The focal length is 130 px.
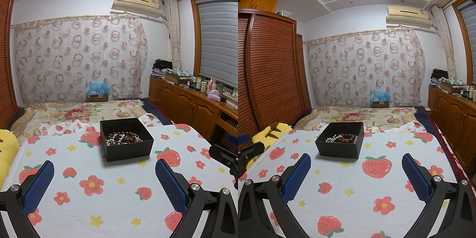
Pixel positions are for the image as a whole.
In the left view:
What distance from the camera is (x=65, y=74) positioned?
6.138ft

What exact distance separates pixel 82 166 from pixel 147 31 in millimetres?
2439

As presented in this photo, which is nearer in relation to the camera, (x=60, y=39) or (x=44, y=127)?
(x=44, y=127)

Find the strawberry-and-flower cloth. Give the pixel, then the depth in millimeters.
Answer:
[105,191], 242 millimeters

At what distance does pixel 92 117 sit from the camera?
1.17 meters

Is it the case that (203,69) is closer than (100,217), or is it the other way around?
(100,217)

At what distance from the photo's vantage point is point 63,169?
0.28m

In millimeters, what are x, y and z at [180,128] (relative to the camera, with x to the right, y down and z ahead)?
(262, 39, 493)

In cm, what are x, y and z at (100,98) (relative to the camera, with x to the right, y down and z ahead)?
(-28.6, -33.3, 198.2)

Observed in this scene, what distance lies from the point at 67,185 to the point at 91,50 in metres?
2.07

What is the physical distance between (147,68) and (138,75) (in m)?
0.25

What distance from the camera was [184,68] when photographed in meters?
1.89

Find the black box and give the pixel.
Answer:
(127, 141)

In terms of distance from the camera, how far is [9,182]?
20.3 centimetres

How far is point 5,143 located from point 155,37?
2.60 metres

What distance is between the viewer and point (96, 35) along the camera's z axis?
1737mm

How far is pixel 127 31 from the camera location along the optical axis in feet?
5.95

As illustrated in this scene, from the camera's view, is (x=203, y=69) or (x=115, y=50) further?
(x=115, y=50)

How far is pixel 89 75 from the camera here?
202.1cm
